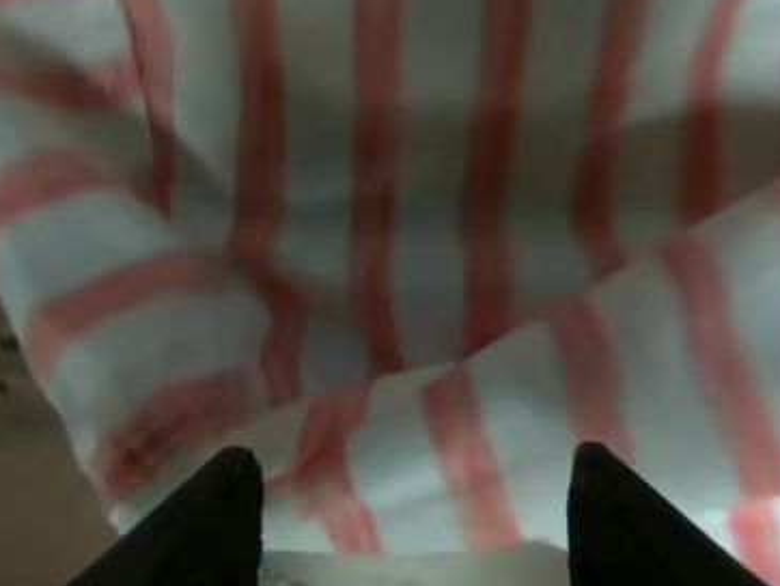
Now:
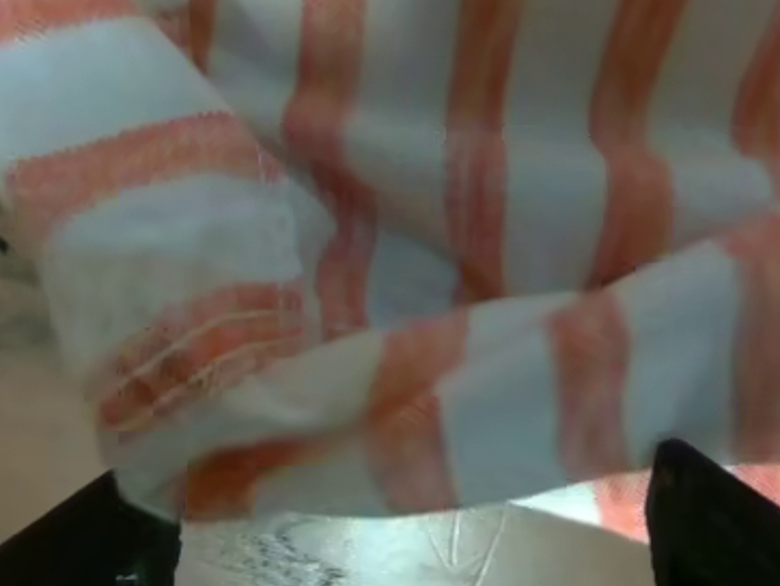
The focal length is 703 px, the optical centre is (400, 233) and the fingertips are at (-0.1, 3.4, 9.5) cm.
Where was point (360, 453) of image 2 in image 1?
[293, 497]
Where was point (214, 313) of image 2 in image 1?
[181, 399]
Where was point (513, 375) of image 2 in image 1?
[401, 433]
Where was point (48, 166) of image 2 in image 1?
[59, 304]
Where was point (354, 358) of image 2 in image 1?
[287, 424]
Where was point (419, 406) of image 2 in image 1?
[334, 458]
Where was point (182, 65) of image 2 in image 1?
[149, 217]
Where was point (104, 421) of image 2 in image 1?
[107, 481]
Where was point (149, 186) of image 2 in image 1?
[131, 310]
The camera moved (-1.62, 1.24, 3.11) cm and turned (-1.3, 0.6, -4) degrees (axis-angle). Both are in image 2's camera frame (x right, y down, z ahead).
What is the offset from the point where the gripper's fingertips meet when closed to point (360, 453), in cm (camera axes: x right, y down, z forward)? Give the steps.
Match in image 1: (293, 497)
Lens distortion: small
Without the rotation = (293, 497) rotated by (1.3, -0.6, 4) degrees = (269, 471)
Disparity in x = 269 - 360 = -91 px
Pixels from centre = 269 - 400 = -131 px
Depth = (focal length * move right - pixels from centre * move ahead) / disparity = (703 * (-1.62) - (-131) * 3.11) / (-91) = (-1138.86 - (-407.41)) / (-91) = -731.45 / (-91) = 8.0 cm
Right of the camera = (x - centre x) * depth / focal length = (360 - 400) * 8.0 / 703 = -0.5 cm
Down from the camera = (y - centre y) * depth / focal length = (453 - 233) * 8.0 / 703 = 2.5 cm
Offset = (right, down, depth) - fingertips = (-0.5, 2.5, 8.0) - (-0.1, 3.4, 9.5) = (-0.4, -0.9, -1.5) cm
Between the fingers? maybe
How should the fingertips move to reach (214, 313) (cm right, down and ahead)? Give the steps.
Match in image 1: (181, 399)
Lens distortion: small
Without the rotation = (181, 399) rotated by (1.3, -0.6, 4) degrees = (163, 367)
Disparity in y = 367 - 313 = 54 px
Pixels from centre = 367 - 233 = 134 px
Depth = (focal length * move down - pixels from centre * move ahead) / disparity = (703 * 1.24 - 134 * 3.11) / 54 = (871.72 - 416.74) / 54 = 454.98 / 54 = 8.4 cm
Right of the camera = (x - centre x) * depth / focal length = (214 - 400) * 8.4 / 703 = -2.2 cm
Down from the camera = (y - centre y) * depth / focal length = (313 - 233) * 8.4 / 703 = 1.0 cm
Offset = (right, down, depth) - fingertips = (-2.2, 1.0, 8.4) - (-0.1, 3.4, 9.5) = (-2.1, -2.4, -1.1) cm
Between the fingers? no
